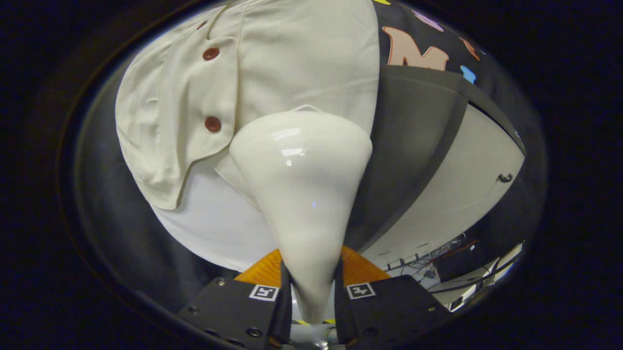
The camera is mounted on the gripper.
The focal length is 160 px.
Estimate the real-world distance between the buttons at (212, 124) and pixel (312, 262). Use inches. No need to be exact. Digits only.
6
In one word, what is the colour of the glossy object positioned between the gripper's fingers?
White
Assess if the buttons at (212, 124) is at a larger distance from the camera than the shirt at (292, 63).
Yep
depth from camera for the spot at (302, 194)
Use inches. No need to be exact. Digits only.
4
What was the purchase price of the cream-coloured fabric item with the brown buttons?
The photo cannot show that.
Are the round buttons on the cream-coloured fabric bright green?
No, they are brown.
